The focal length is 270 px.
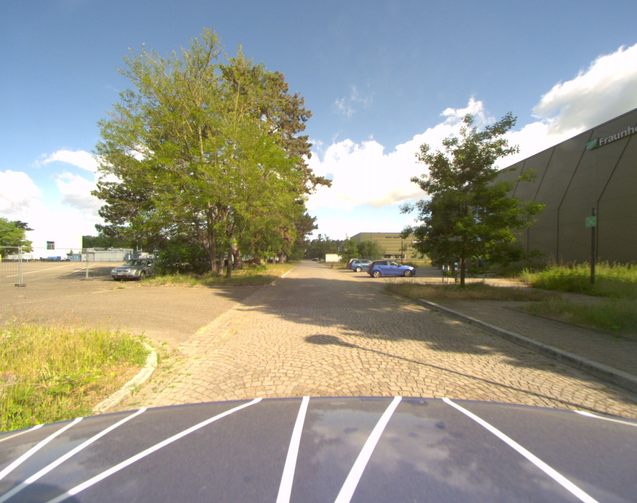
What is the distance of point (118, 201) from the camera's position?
18884 millimetres

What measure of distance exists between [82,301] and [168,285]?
459 centimetres

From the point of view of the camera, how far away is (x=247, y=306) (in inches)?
378

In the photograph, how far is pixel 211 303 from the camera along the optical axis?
9.84 m

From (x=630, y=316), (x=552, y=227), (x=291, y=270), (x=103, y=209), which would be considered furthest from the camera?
(x=291, y=270)

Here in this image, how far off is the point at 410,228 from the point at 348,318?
675cm

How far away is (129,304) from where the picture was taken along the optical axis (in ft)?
29.9

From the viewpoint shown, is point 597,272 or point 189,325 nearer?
point 189,325

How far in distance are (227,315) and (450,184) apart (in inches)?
387

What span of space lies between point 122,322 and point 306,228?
41.0 meters

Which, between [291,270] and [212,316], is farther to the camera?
[291,270]

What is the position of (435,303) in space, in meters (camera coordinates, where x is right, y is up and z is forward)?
(4.07, -1.83, 9.64)

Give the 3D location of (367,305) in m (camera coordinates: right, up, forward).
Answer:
(1.72, -1.92, 9.65)

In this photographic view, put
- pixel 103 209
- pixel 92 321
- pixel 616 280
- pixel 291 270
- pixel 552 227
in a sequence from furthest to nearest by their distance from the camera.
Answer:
pixel 291 270
pixel 552 227
pixel 103 209
pixel 616 280
pixel 92 321

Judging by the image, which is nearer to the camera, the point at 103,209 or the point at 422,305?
the point at 422,305

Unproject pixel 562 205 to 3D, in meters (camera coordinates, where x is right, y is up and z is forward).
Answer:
(18.07, 3.37, 21.21)

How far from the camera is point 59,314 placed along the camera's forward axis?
7.50 m

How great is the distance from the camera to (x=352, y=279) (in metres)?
22.6

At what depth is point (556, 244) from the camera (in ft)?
70.8

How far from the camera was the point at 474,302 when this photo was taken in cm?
968

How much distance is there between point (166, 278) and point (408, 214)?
13.0 m

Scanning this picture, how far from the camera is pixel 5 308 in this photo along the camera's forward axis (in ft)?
26.8

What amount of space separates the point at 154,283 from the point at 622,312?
17629 mm
